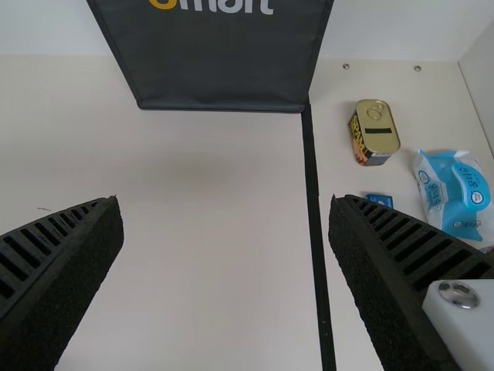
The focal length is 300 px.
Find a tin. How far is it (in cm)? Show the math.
Pixel: (373, 129)
Edge pixels: (365, 100), (381, 163)
Size in the image = √((381 − 365)² + (163 − 100)²) = 65 px
True size ≈ 10.9 cm
Depth = focal length × true size ÷ size in the image = 300 × 10.9 ÷ 65 = 50.3 cm
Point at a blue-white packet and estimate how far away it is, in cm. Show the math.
Pixel: (453, 187)
Edge pixels: (444, 151), (466, 238)
Size in the image = √((466 − 444)² + (238 − 151)²) = 90 px
True size ≈ 13.3 cm
Depth = focal length × true size ÷ size in the image = 300 × 13.3 ÷ 90 = 44.3 cm
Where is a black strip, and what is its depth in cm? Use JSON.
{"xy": [326, 343], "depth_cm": 38.6}
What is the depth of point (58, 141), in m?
0.50
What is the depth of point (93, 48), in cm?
57.0
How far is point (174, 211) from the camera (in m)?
0.46
